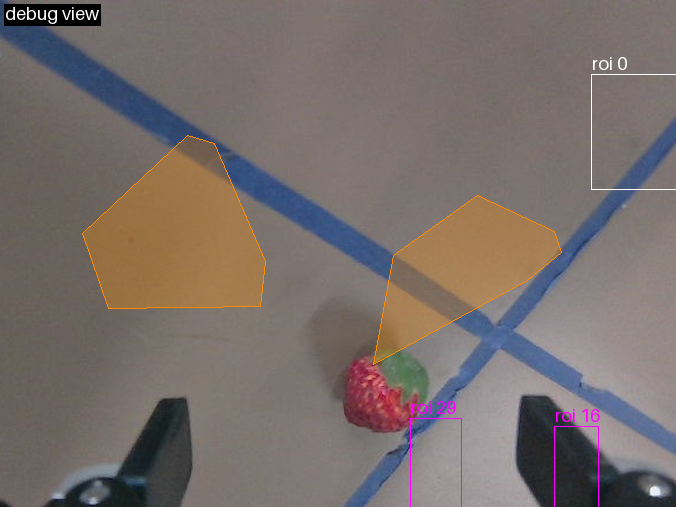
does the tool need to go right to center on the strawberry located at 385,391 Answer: Yes
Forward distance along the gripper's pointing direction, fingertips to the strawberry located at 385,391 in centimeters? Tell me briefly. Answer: About 4.5 cm.
